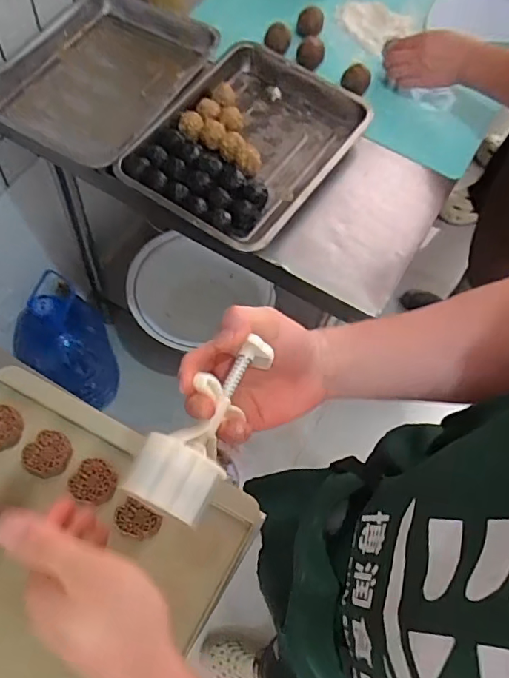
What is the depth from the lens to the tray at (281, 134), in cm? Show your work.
Edges: (304, 69), (178, 216)
Actual size across the view ≈ 30.7 cm
Size in pixels = √((304 - 178)² + (216 - 69)²) = 194 px
Focal length ≈ 500 px
Distance from the camera = focal length · actual size / size in pixels = 500 · 30.7 / 194 = 79.1 cm
